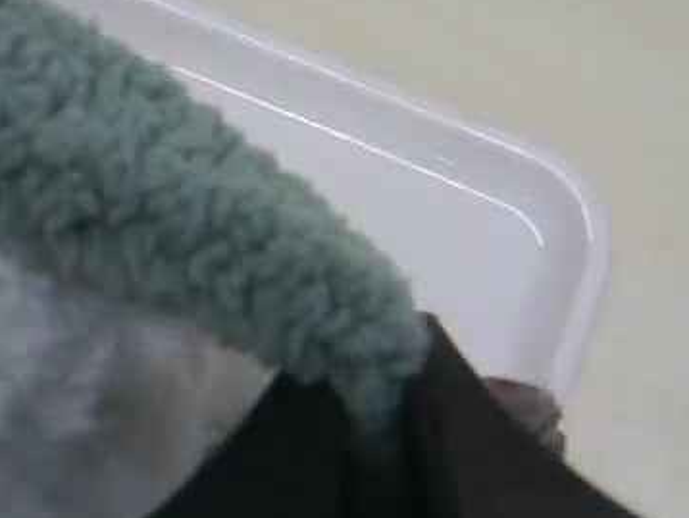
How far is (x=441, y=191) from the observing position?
0.286 meters

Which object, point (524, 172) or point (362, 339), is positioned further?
point (524, 172)

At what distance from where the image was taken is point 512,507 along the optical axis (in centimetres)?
7.5

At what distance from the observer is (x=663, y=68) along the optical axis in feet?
0.976

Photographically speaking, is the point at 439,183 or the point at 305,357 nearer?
the point at 305,357

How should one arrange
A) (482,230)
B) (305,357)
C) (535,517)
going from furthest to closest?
(482,230) > (305,357) > (535,517)

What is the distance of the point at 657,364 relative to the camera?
0.912 feet

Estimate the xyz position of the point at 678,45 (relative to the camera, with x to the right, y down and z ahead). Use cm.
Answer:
(10.6, -6.8, 29.9)

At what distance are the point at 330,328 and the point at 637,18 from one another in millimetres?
234

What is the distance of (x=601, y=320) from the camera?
0.919ft

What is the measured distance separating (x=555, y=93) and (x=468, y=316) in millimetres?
77

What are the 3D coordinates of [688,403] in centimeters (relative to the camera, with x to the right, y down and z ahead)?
(9.7, 4.0, 27.6)

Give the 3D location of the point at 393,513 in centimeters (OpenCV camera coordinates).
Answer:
(0.5, 2.7, 10.5)

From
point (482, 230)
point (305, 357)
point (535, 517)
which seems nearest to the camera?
point (535, 517)

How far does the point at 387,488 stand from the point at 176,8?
0.732 ft

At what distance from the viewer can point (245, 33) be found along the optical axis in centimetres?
29.3

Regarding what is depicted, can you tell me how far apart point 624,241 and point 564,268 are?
20 millimetres

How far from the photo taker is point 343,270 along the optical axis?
0.107 metres

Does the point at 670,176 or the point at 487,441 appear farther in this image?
the point at 670,176

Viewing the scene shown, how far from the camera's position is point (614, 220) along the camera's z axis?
0.940 ft

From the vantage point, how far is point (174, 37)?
11.50 inches

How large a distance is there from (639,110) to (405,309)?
210 millimetres
